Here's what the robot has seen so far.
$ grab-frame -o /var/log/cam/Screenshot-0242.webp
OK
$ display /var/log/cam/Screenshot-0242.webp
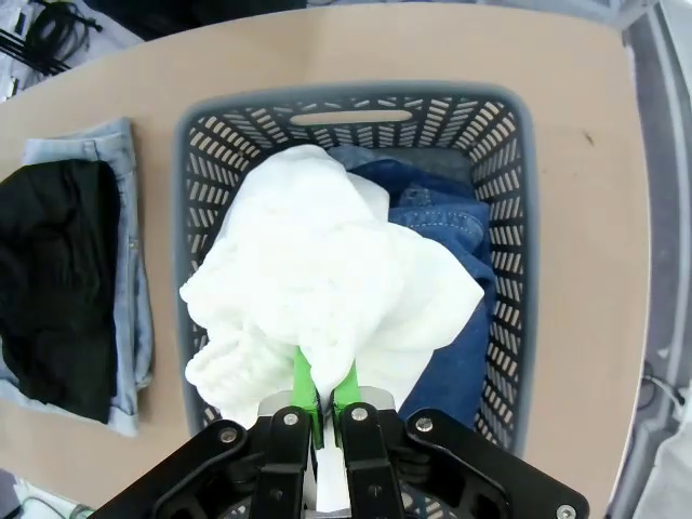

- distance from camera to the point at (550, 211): 328 millimetres
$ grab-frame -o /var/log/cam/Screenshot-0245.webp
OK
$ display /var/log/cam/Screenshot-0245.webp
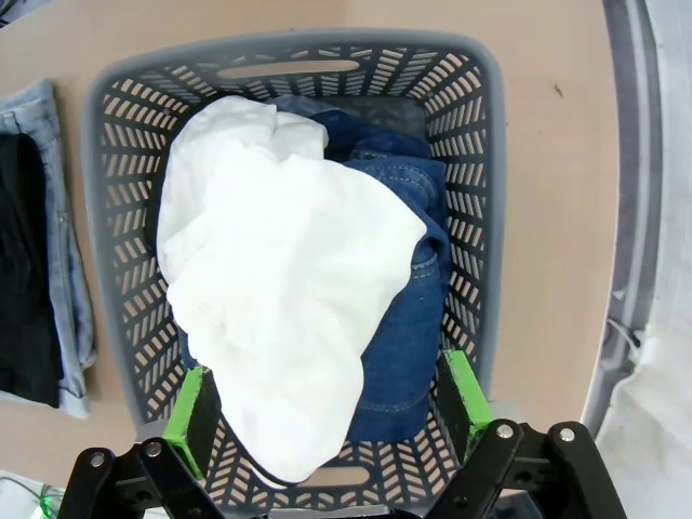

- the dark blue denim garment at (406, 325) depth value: 236 millimetres
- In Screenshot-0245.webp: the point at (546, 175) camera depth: 311 millimetres
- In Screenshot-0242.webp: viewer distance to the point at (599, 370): 334 millimetres
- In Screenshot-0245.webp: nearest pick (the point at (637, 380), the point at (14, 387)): The point at (14, 387)
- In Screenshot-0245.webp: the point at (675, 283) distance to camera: 1102 millimetres
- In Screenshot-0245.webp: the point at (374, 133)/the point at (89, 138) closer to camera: The point at (89, 138)
